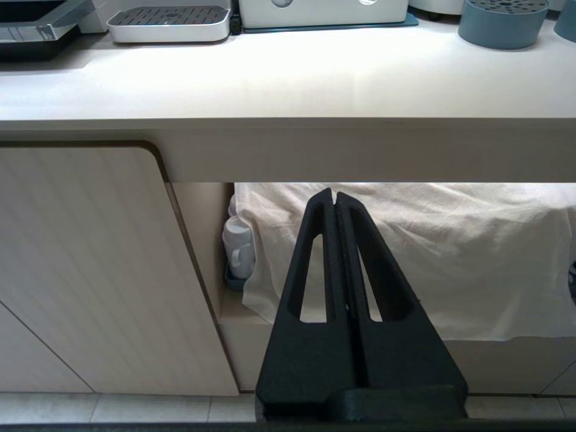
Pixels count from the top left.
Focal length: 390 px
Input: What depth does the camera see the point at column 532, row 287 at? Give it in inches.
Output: 30.2
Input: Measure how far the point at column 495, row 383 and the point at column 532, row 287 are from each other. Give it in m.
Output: 0.384
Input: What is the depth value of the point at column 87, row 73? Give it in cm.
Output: 57.0
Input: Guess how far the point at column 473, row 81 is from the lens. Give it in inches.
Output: 20.0
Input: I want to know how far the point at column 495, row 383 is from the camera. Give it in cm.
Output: 100.1
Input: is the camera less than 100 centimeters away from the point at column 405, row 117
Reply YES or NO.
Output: YES
